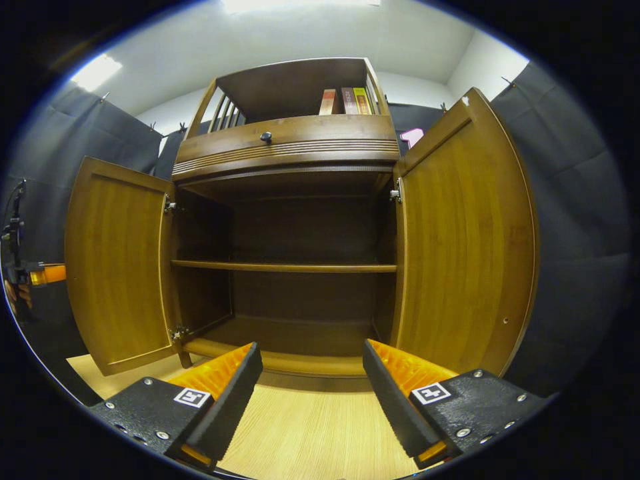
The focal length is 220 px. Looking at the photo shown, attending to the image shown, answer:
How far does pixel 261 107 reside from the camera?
80.3 cm

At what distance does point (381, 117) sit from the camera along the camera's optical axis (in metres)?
0.423

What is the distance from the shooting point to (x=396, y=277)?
0.428 m

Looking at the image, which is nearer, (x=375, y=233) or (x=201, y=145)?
(x=201, y=145)

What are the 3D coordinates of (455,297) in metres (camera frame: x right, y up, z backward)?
(0.162, -0.075, -0.207)

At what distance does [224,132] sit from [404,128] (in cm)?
91.4

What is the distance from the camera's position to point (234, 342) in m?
0.576

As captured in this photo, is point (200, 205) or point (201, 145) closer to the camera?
point (201, 145)

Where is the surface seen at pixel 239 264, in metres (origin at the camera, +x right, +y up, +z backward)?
(-0.178, -0.061, -0.443)

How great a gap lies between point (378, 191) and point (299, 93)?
0.609m

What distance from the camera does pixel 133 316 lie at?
31.9 centimetres

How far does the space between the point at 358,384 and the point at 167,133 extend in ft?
6.691

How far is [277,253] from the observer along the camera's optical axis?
80.2 cm

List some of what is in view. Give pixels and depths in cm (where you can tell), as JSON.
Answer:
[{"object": "small knob", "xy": [265, 138], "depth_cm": 42.5}, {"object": "pale wooden floor", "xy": [310, 433]}, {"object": "single shelf", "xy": [283, 267], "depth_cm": 44.0}, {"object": "shoe cabinet", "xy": [287, 220], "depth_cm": 80.9}]

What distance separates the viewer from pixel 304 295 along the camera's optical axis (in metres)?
0.811

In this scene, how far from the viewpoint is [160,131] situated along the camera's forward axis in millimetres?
1162

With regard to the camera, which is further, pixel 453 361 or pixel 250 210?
pixel 250 210

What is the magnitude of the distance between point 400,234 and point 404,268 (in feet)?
0.250
